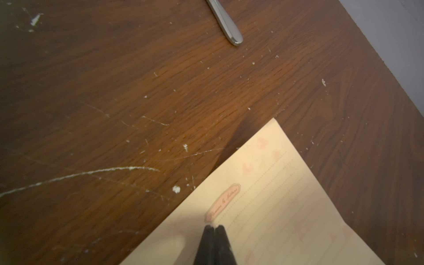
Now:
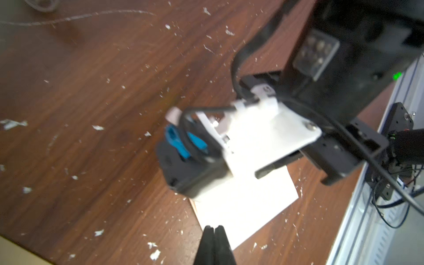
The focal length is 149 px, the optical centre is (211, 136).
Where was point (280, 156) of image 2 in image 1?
moved
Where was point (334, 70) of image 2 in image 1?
moved
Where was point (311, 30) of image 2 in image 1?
moved
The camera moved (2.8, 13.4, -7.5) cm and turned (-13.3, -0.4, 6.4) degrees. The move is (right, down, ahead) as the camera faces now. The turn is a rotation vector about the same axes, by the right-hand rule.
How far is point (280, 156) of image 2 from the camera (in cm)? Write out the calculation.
Match in image 1: it moved, so can't triangulate
Depth ≈ 8.7 cm
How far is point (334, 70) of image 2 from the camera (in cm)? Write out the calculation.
Match in image 1: it moved, so can't triangulate
Depth ≈ 7.7 cm
